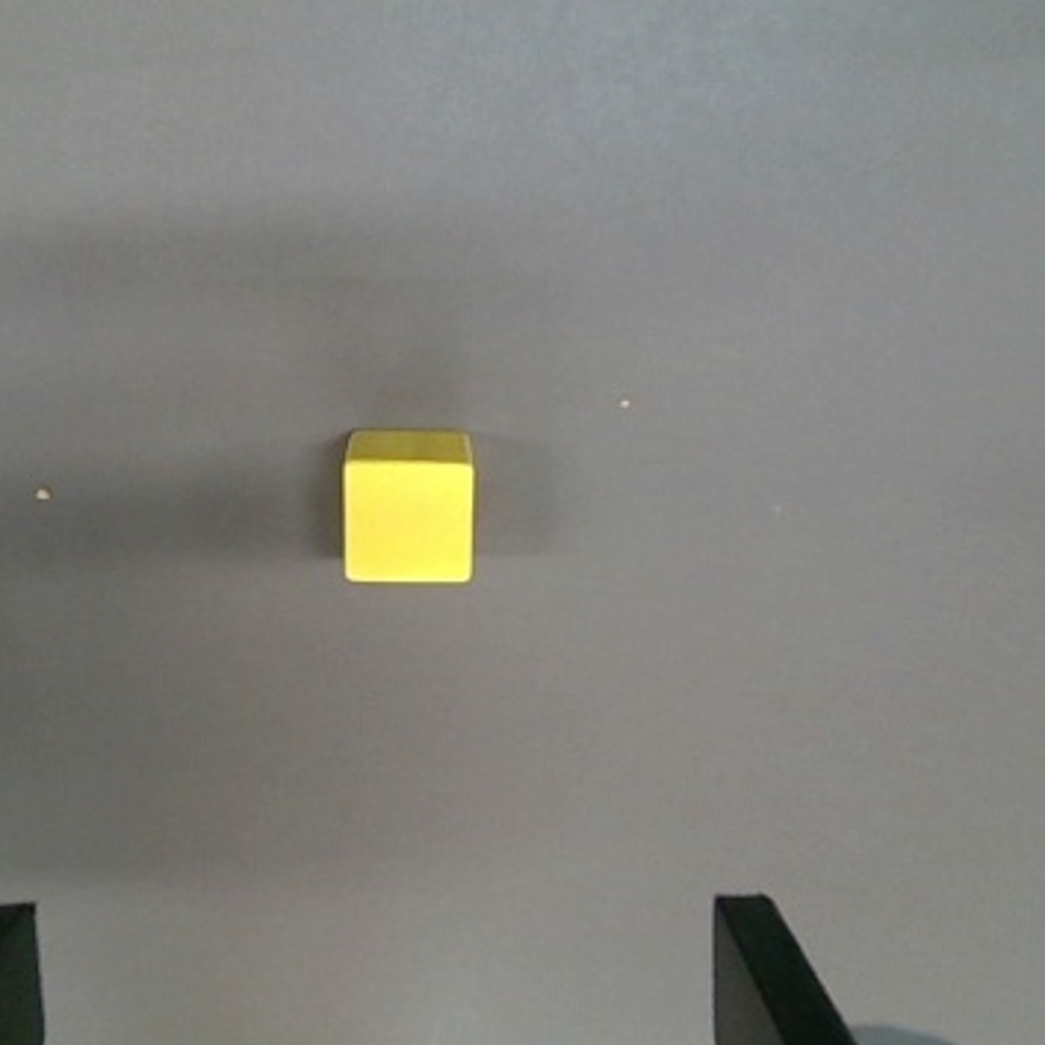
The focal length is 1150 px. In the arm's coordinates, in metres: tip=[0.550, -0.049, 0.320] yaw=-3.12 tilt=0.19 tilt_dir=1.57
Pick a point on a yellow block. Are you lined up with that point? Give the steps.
Yellow block: pixel (402, 476)
Spot straight below the gripper: (420, 412)
Error right in the image ~ -0.005 m
Error up in the image ~ -0.014 m
Image right, in the arm's axes = (cos(yaw), sin(yaw)) = (cos(-3.12), sin(-3.12)) = (-1.000, -0.022)
Image up, in the arm's axes = (-sin(yaw), cos(yaw)) = (0.022, -1.000)
Move = error right * image right + error up * image up = -0.005 * (-1.000, -0.022) + (-0.014) * (0.022, -1.000) = (0.005, 0.014) m
Target = tip + move = (0.550, -0.049) + (0.005, 0.014) = (0.555, -0.035) m
Distance to move = sqrt(0.005**2 + 0.014**2) = 0.015 m
Lined up (within 0.02 m)? 0.015 < 0.02, so yes
